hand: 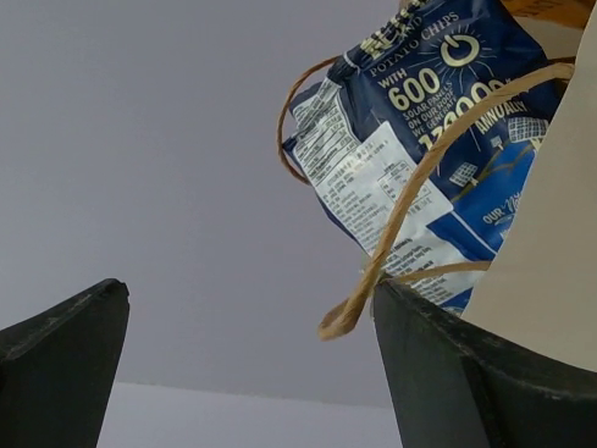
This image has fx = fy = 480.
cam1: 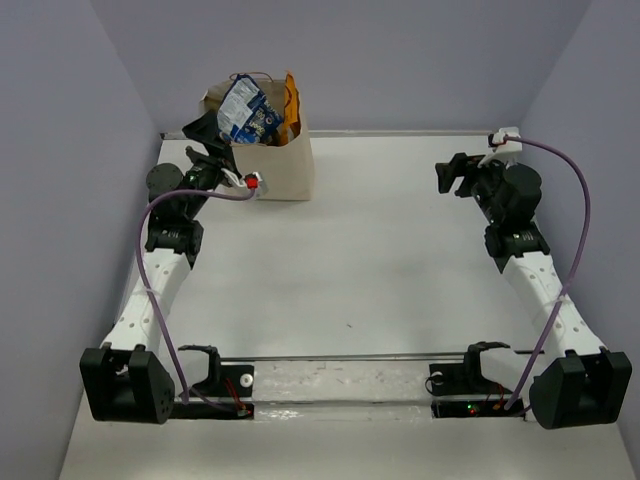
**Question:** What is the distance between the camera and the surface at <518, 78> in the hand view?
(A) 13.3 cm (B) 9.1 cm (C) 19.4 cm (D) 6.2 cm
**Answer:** C

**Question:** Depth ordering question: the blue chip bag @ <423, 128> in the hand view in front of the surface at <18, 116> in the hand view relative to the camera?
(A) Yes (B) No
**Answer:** A

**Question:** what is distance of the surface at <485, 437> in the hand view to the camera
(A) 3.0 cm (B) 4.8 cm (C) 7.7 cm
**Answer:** C

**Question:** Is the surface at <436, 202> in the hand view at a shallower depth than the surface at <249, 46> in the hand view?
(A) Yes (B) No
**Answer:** A

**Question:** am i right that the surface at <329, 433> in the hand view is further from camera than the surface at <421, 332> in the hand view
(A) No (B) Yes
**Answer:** B

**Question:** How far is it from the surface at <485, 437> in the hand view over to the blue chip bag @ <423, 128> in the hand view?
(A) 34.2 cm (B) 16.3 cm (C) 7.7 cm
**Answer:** B

